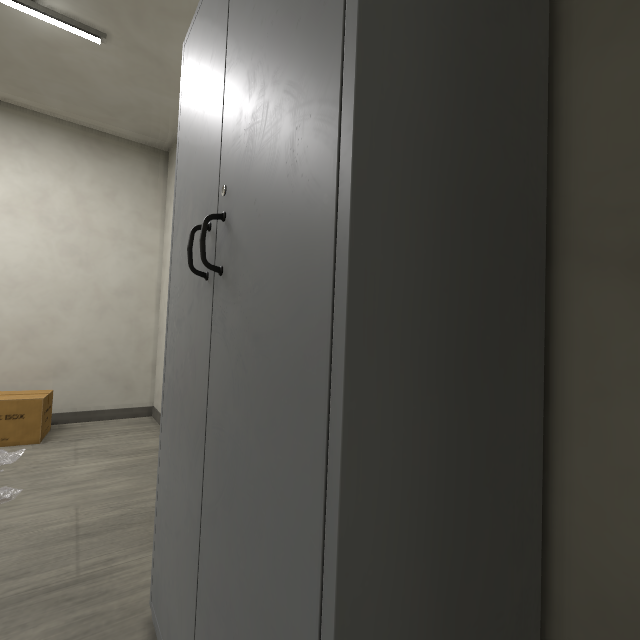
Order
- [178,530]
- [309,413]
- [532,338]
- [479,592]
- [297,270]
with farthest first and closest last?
[178,530] → [532,338] → [479,592] → [297,270] → [309,413]

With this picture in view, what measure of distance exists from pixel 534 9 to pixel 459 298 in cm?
56.1

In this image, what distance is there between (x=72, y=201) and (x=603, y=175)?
12.634 ft

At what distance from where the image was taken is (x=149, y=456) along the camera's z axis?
2437mm

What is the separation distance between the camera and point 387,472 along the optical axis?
0.408 metres

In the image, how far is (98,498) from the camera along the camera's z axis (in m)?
1.813

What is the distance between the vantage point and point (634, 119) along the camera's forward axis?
1.824 ft

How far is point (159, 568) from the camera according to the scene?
999mm

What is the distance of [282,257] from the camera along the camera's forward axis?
50.3cm

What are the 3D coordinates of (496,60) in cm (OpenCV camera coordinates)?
(27.2, -40.1, 55.0)

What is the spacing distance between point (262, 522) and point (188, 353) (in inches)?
19.34

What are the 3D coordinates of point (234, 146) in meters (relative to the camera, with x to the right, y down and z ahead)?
(-0.166, -0.337, 0.693)

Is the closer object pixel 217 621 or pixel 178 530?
pixel 217 621

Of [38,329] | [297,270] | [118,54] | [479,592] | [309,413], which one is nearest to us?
[309,413]

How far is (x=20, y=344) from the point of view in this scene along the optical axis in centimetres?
299.4

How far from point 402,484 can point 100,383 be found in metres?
3.619

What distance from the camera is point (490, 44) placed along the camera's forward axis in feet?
1.776

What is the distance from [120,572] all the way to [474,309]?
4.969 ft

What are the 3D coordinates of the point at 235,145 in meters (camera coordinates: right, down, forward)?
(-0.163, -0.337, 0.689)

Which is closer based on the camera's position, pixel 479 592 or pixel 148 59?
pixel 479 592

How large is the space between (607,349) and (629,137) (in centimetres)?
33.5

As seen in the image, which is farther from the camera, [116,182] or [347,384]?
[116,182]

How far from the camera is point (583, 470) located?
0.584 m
